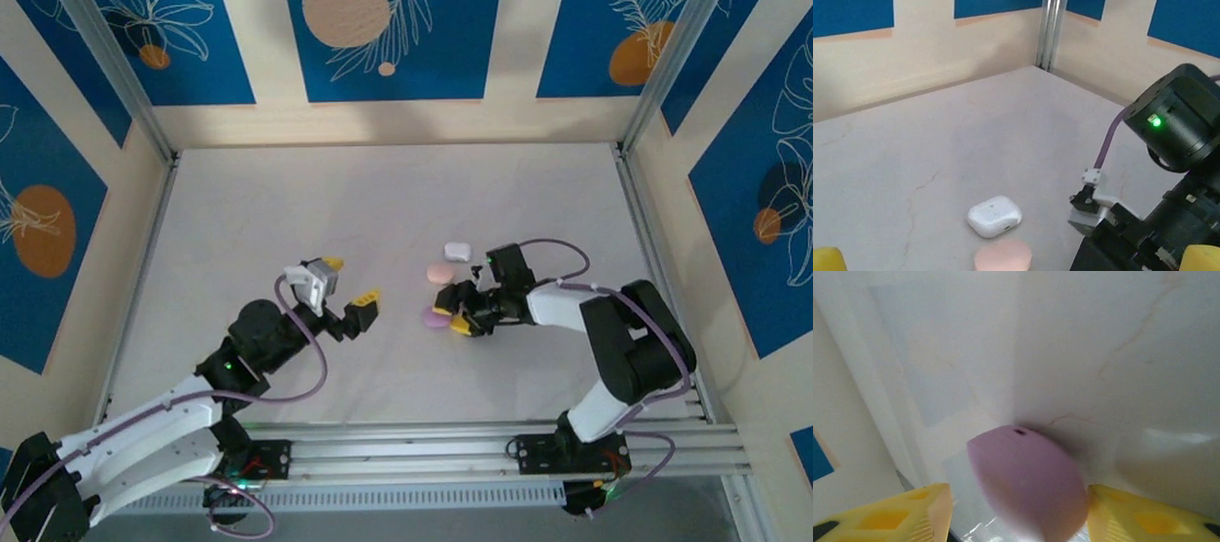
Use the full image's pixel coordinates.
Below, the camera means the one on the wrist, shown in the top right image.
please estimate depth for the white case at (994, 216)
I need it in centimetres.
About 42.6 centimetres.
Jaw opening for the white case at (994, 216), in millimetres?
About 41 millimetres.
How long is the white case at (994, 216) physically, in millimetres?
About 59 millimetres.
